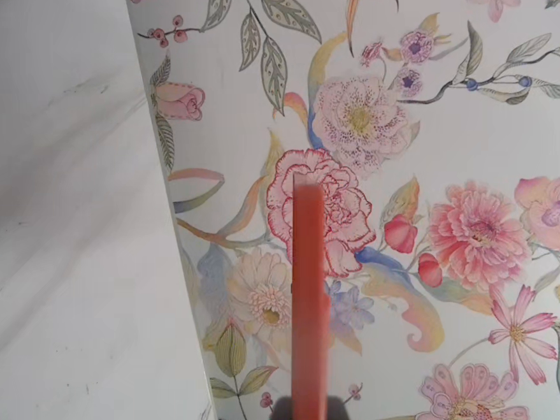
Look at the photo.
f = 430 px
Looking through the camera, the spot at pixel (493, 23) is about 455mm away.
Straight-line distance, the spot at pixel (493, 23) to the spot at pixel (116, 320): 480mm.
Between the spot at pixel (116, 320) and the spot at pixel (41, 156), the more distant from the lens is the spot at pixel (116, 320).
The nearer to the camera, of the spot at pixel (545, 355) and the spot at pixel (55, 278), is the spot at pixel (55, 278).
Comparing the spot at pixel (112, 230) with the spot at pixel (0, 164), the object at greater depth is the spot at pixel (112, 230).
